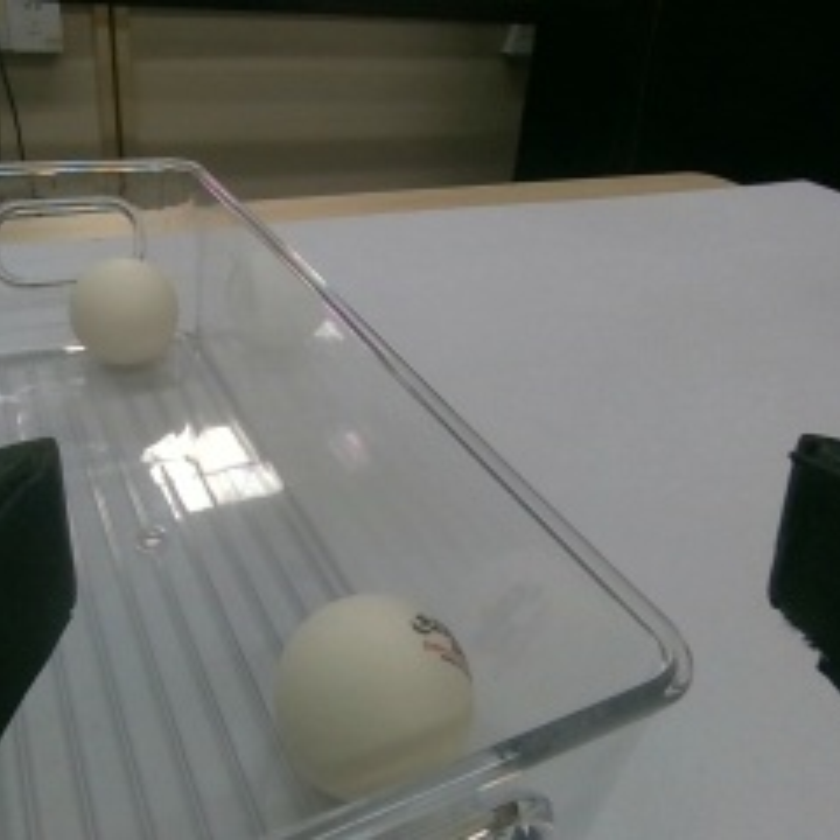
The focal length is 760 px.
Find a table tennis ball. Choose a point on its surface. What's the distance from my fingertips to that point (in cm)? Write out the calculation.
Where the fingertips would meet: pixel (412, 463), depth: about 11.2 cm
Table tennis ball: pixel (372, 673), depth: about 13.6 cm
Forward = object depth - fingertip depth = 13.6 - 11.2 = 2.4 cm
Right of the fingertips: about -0.5 cm
Down from the fingertips: about 3.9 cm
Straight-line distance = sqrt(forward^2 + right^2 + down^2) = sqrt(2.4^2 + (-0.5)^2 + 3.9^2) = 4.6 cm
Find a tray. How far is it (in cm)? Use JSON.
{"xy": [285, 481], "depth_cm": 24.2}
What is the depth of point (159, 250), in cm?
29.9
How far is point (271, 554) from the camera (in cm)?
21.6
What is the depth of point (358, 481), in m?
0.194
